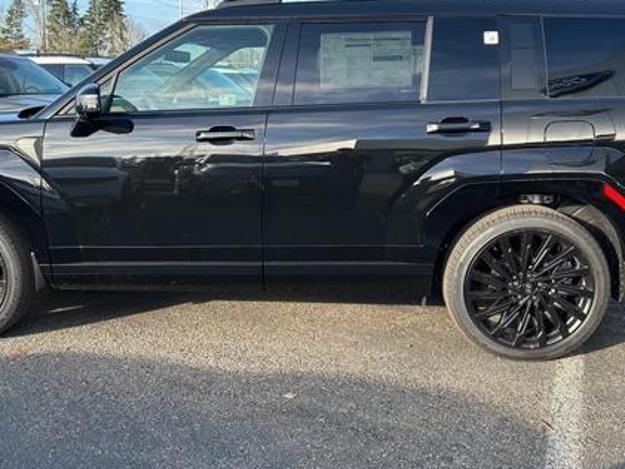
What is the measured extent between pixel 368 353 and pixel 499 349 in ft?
2.33

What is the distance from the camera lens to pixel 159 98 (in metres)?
3.59

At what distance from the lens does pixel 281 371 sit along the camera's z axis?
11.6ft

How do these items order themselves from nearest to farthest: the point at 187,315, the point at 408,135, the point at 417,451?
the point at 417,451 → the point at 408,135 → the point at 187,315

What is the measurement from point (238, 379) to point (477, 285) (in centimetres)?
140

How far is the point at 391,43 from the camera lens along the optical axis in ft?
11.6

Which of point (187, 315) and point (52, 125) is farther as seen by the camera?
point (187, 315)

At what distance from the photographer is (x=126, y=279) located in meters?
3.75

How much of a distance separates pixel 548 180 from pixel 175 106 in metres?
2.05

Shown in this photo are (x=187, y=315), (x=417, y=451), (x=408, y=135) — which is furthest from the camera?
(x=187, y=315)

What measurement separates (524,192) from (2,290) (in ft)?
9.85

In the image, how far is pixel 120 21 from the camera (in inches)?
2926

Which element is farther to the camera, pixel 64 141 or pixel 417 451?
pixel 64 141

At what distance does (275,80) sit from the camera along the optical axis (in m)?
3.53

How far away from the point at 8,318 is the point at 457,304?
8.48ft

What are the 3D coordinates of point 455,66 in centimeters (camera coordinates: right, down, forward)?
(76, -91, 349)

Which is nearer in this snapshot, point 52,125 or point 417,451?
point 417,451

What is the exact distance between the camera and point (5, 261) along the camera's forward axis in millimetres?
3690

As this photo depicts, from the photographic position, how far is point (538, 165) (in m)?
3.46

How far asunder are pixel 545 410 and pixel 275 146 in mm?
1858

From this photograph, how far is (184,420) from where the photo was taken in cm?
304

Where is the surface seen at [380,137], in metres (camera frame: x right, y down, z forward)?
(0.36, -0.52, 3.44)

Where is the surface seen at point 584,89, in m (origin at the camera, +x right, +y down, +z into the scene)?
(1.43, -0.77, 3.48)
